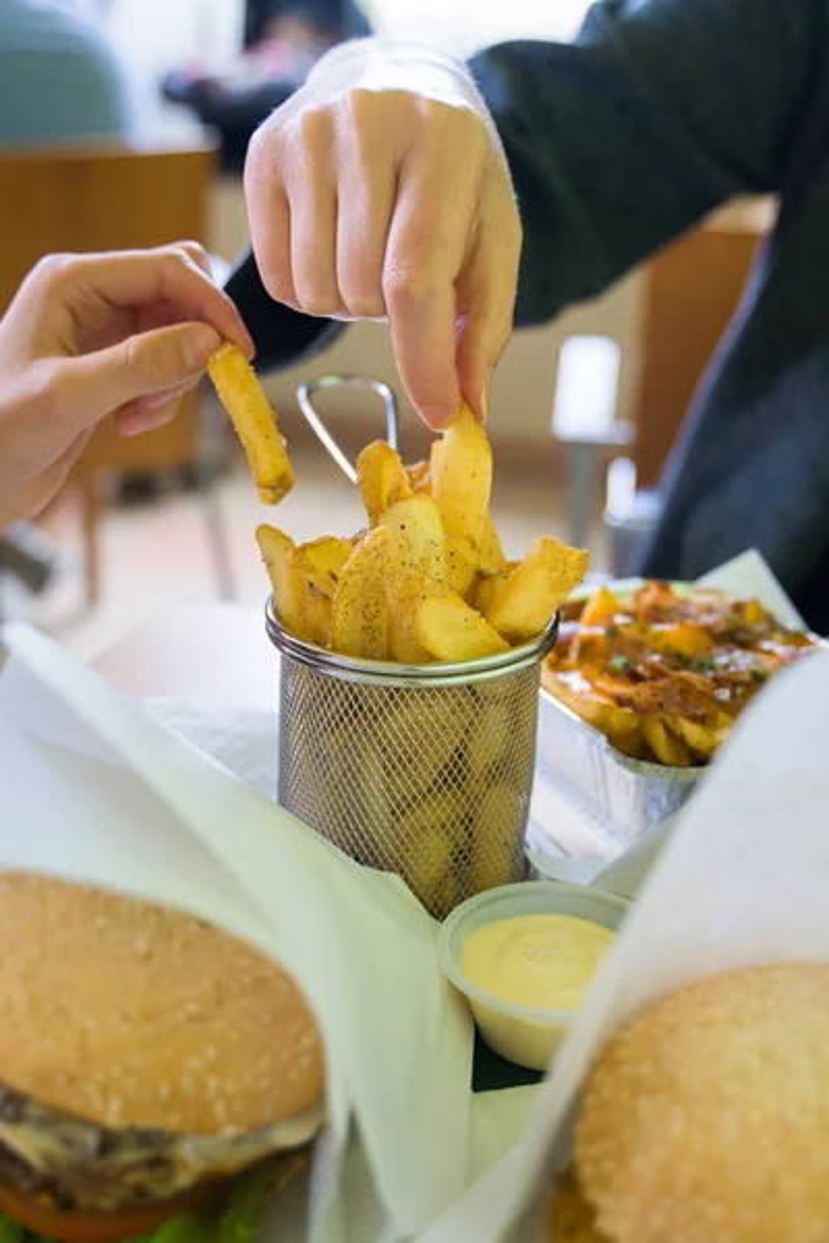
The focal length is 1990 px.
Q: In this picture, how far from the camera is the potato wedge fry located at column 251, row 421?
[A] 134.1 cm
[B] 594.2 cm
[C] 282.3 cm
[D] 63.7 cm
A: [D]
Q: What distance separates the small clear sauce cup located at column 498, row 1012 from the point at column 378, row 197?
[A] 47.0 cm
[B] 84.1 cm
[C] 26.2 cm
A: [C]
Q: From where this photo was taken, how far away is the small clear sauce cup located at column 498, row 1012?
[A] 108.5 cm
[B] 56.3 cm
A: [B]
Q: Give an estimate of the distance between the point at column 759, row 922 and the wire mesh fry basket located at column 413, row 759.
[A] 11.6 cm
[B] 25.4 cm
[C] 5.3 cm
[D] 2.4 cm
A: [A]
Q: Is the wire mesh fry basket located at column 413, row 759 nearer than 30 cm to the camera or not?
[A] No
[B] Yes
A: [A]
Q: Along the viewing direction, how far away is the point at column 769, row 931?
[A] 38.6 cm
[B] 55.2 cm
A: [B]
Q: Give me the range from the camera to the point at column 328, row 251.
[A] 65.6 cm
[B] 121.9 cm
A: [A]
